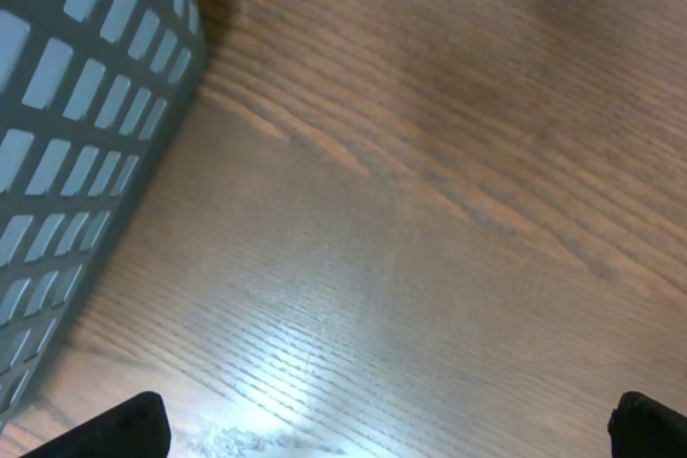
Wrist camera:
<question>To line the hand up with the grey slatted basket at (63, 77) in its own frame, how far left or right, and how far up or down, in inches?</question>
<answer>Move the gripper 4.9 inches to the left and 2.2 inches up.</answer>
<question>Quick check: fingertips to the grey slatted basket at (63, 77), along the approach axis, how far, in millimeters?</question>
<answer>Approx. 118 millimeters.</answer>
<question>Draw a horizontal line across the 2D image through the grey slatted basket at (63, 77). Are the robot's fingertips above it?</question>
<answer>No.</answer>
